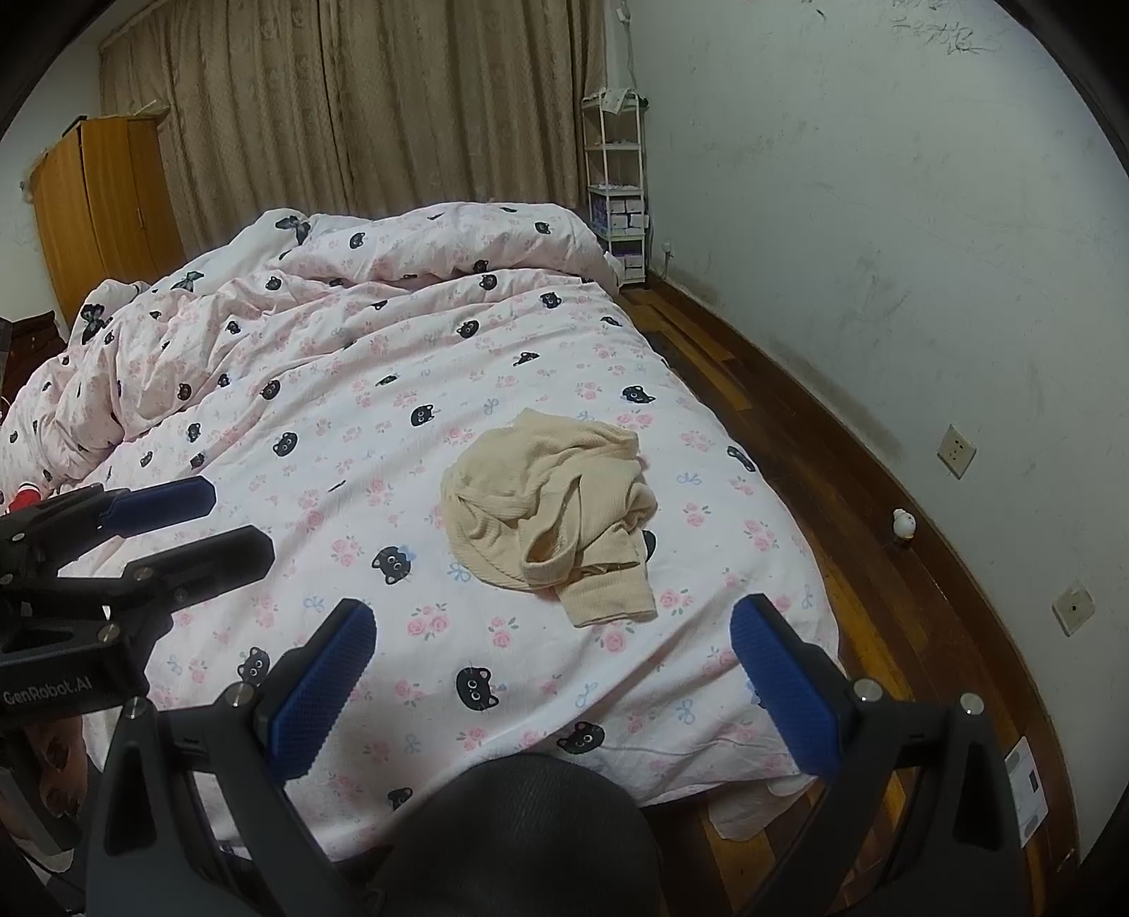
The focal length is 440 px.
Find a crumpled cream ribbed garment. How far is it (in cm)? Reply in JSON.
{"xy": [555, 511], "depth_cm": 28.3}
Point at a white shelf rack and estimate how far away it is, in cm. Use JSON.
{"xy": [617, 183], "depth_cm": 165.1}
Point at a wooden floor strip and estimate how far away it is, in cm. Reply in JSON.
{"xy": [811, 436], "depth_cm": 106.3}
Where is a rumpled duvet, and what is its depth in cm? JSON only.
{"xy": [247, 317], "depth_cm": 57.5}
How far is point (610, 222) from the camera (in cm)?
173.1
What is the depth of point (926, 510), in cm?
71.5
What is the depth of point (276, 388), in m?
0.52
